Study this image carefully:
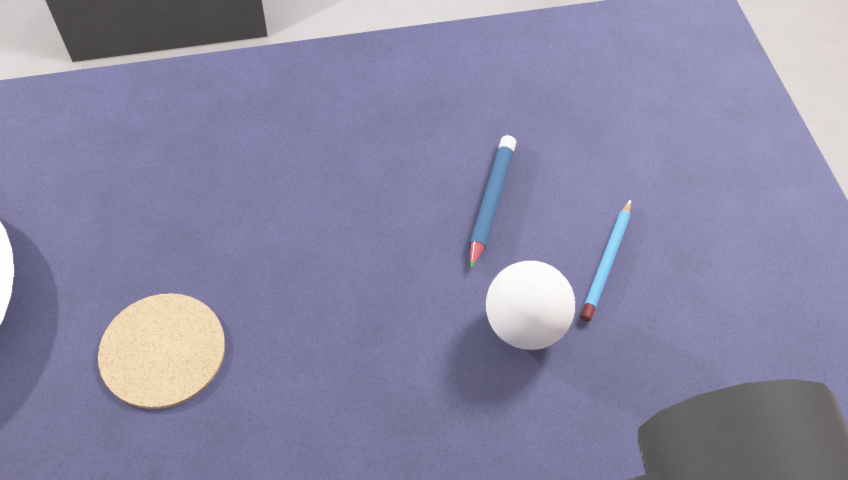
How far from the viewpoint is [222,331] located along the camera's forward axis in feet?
2.248

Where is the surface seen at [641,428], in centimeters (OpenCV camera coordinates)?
(9.1, 7.9, 37.3)

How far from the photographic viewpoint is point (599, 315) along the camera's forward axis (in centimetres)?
70.6

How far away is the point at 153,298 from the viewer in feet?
2.291

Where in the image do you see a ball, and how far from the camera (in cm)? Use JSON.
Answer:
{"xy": [530, 305], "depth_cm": 63.8}

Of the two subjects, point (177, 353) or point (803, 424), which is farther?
point (177, 353)

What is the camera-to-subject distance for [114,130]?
790 mm

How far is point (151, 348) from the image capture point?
26.61 inches

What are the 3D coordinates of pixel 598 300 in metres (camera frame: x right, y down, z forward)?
(0.138, 0.048, 0.707)

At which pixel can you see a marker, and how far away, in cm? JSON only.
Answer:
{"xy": [491, 197], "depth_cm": 74.7}

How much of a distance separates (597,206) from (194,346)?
1.151ft

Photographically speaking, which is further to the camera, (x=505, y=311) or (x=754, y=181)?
(x=754, y=181)

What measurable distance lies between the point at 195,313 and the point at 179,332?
1.9 cm

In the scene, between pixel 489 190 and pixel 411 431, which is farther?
pixel 489 190

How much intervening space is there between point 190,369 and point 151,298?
0.071 metres

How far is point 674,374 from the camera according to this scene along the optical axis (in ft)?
2.235

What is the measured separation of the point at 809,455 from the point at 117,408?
0.492m

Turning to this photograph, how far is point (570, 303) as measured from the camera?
65.2 centimetres

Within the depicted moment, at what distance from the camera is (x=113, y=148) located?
2.557ft
